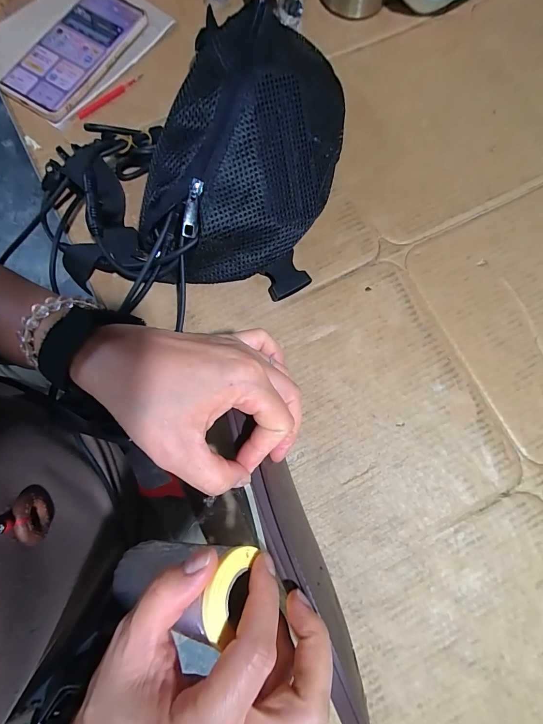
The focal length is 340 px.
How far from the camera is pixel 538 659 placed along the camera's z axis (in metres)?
0.265

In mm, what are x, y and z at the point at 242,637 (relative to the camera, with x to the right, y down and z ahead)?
(-13, 124, 144)

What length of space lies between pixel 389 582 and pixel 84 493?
0.932 feet

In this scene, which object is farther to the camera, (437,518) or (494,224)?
(494,224)

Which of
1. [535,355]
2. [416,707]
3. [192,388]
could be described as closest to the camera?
[192,388]

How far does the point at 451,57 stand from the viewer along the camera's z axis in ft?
1.357

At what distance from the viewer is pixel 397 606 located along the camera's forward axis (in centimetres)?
27.1

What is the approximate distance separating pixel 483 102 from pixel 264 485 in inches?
18.53

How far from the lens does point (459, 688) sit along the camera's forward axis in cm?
25.9

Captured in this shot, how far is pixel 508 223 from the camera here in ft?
1.203

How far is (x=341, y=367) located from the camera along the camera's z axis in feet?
1.042

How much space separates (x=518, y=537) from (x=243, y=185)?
36.9 cm

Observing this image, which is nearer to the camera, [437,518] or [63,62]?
[437,518]

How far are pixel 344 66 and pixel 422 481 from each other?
451 mm

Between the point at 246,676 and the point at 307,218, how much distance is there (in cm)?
31.9

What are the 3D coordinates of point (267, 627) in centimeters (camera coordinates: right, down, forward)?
(-0.2, 12.2, 14.8)

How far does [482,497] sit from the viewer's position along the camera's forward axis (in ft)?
0.962

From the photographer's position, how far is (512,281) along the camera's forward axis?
1.149 ft

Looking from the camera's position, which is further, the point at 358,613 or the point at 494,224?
the point at 494,224

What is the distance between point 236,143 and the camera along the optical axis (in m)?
0.274

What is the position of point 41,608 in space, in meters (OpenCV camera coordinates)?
(-0.157, 0.168, 0.212)

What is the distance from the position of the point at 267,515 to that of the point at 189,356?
108 millimetres

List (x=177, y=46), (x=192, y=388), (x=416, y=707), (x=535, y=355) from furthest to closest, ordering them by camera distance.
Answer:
(x=177, y=46)
(x=535, y=355)
(x=416, y=707)
(x=192, y=388)
